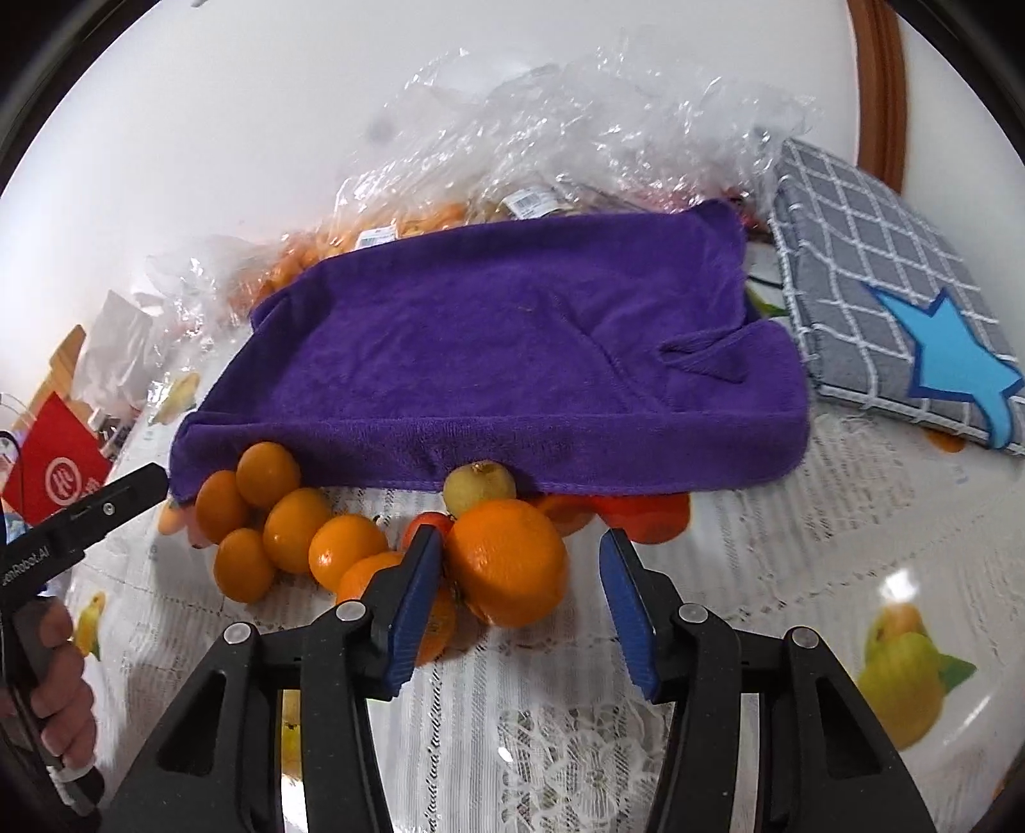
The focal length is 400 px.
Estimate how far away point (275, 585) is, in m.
0.15
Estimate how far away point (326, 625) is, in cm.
6.5
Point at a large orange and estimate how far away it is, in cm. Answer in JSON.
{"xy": [510, 560], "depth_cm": 10.8}
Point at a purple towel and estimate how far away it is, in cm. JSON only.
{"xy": [513, 359], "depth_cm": 21.1}
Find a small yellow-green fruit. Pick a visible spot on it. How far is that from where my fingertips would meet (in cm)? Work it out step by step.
Where the fingertips would meet: at (523, 544), depth ≈ 12.9 cm
Small yellow-green fruit: at (479, 486), depth ≈ 14.1 cm
Ahead = object depth − fingertip depth = 14.1 − 12.9 = 1.2 cm
Right of the fingertips ≈ -1.6 cm
Down from the fingertips ≈ -1.9 cm
Distance = √(ahead² + right² + down²) = √(1.2² + (-1.6)² + (-1.9)²) = 2.8 cm
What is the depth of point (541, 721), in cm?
10.4
